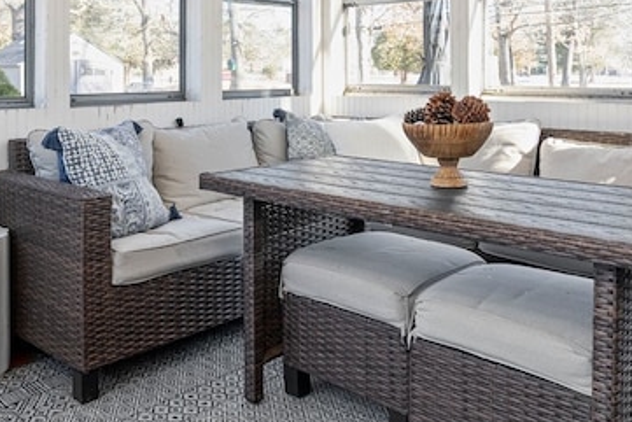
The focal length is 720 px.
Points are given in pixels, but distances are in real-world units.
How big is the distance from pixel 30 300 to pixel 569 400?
77.1 inches

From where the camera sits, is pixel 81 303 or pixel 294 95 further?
pixel 294 95

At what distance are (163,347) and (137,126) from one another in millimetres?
1025

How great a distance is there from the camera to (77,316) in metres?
2.53

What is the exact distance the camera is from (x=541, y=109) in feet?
13.0

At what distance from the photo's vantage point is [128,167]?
291 centimetres

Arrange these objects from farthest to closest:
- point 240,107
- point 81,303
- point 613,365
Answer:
point 240,107, point 81,303, point 613,365

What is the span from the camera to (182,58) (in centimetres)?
401

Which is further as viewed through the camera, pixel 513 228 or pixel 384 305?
pixel 384 305

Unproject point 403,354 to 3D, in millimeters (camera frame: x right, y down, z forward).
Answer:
(255, 421, 2199)

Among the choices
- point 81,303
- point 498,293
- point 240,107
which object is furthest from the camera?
point 240,107

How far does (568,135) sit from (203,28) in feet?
6.64

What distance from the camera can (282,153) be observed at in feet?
13.0

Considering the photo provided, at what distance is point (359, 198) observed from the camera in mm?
2127

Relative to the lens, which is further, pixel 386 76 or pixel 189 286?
pixel 386 76

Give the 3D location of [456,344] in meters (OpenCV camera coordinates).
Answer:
(0.38, 0.36, 2.06)

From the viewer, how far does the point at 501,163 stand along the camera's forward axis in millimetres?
3636

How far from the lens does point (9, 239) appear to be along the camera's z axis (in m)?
2.82

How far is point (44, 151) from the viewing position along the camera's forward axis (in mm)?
2978

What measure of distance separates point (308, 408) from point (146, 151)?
4.77 feet

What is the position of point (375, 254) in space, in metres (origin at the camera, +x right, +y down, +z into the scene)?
(0.19, 0.14, 2.44)

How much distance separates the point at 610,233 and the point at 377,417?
3.62ft

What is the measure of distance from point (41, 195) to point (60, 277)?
32 cm
